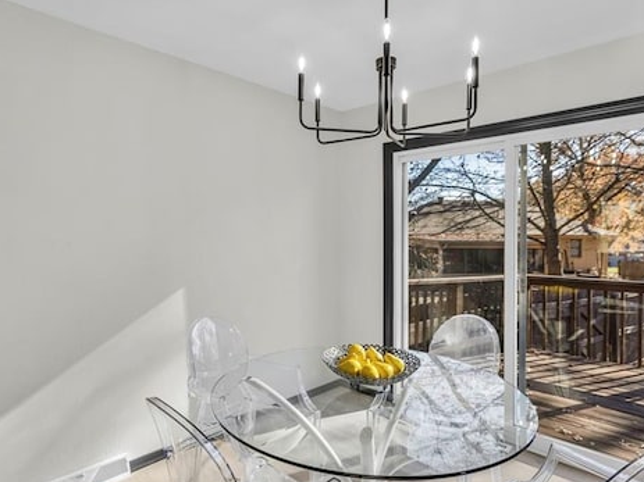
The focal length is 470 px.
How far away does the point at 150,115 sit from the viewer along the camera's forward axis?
108 inches

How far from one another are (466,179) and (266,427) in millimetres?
2373

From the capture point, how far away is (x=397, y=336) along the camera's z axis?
12.6ft

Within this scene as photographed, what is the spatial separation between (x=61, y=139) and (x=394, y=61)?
172cm

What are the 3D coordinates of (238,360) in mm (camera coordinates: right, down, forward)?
(-497, 706, 2738)

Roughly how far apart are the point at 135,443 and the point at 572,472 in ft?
8.45

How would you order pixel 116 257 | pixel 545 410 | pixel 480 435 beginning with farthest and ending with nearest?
pixel 545 410, pixel 116 257, pixel 480 435

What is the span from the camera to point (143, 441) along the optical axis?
2.74 metres

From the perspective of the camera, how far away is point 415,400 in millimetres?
2102

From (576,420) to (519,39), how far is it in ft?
7.65

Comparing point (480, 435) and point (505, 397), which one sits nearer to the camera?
point (480, 435)

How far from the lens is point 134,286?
2.67 metres

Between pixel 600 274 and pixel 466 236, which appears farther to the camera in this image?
pixel 466 236

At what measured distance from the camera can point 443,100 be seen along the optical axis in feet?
11.3

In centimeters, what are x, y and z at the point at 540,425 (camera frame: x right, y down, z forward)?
(140, 120, 311)

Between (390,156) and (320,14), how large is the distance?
1.63m

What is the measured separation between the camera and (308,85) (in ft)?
11.0

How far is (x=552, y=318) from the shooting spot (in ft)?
10.1

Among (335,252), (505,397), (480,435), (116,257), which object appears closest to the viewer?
(480,435)

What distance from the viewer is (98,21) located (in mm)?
2391

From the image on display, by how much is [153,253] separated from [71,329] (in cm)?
62

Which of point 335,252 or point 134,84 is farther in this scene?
point 335,252

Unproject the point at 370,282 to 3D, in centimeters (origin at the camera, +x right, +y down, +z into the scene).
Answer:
(40, 35, 395)
